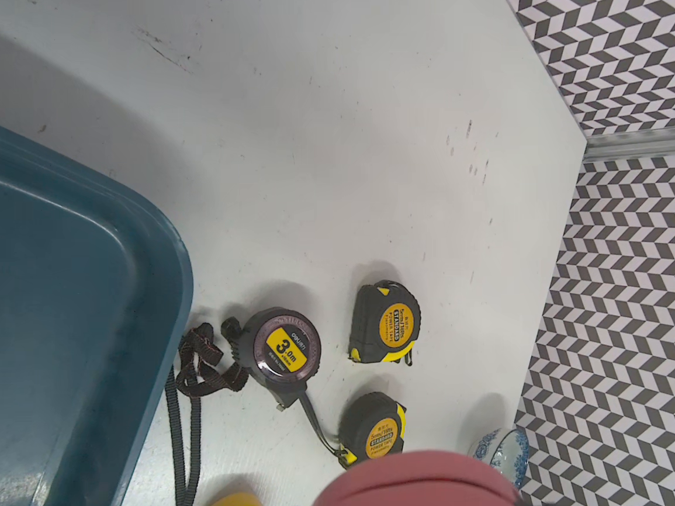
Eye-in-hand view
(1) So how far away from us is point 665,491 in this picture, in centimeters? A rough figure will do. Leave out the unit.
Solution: 51
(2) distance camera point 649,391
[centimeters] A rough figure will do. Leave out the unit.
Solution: 56
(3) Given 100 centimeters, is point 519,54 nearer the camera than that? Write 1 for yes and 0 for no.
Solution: 1
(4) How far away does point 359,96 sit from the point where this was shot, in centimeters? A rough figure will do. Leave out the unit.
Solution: 41
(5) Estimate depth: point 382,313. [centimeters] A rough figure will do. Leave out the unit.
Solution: 39
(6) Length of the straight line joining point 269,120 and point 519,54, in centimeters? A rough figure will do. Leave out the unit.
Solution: 44
